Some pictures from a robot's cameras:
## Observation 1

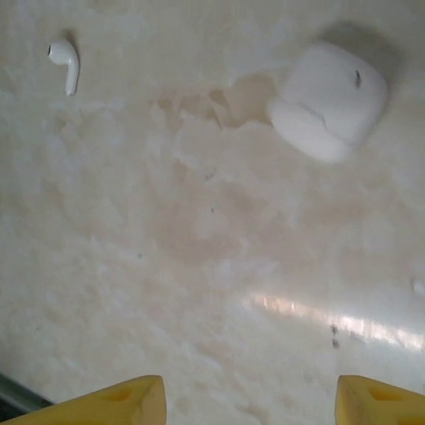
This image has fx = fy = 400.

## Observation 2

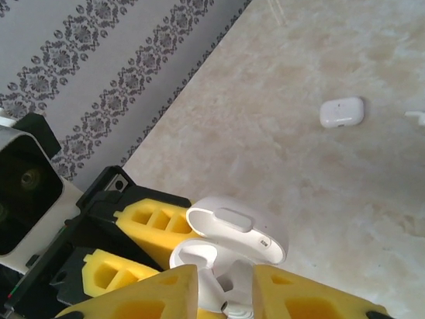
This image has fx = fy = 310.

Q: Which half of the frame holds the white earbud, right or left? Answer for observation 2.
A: Right.
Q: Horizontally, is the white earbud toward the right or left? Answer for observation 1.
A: Left.
